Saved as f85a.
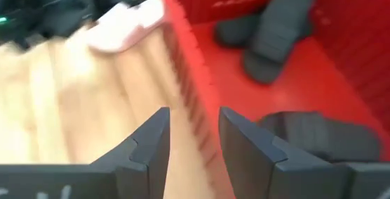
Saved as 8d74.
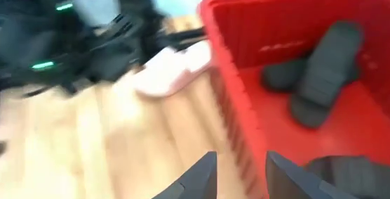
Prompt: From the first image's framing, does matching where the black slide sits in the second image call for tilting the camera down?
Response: no

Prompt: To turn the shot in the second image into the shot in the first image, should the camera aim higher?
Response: no

